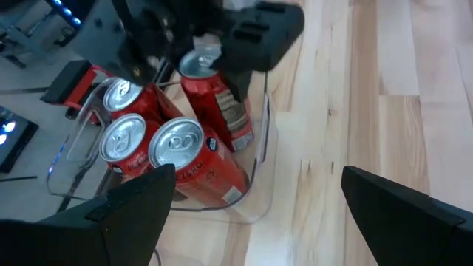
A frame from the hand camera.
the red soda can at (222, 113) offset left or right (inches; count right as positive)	-1
